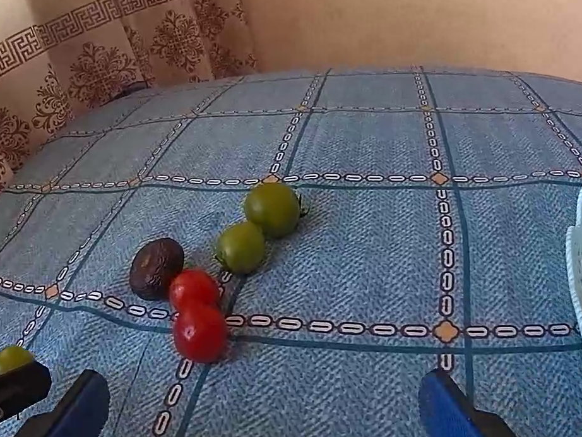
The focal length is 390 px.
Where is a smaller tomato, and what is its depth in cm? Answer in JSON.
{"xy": [199, 329], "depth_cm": 18.3}
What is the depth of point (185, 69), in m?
0.756
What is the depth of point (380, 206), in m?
0.249
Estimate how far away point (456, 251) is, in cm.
20.3
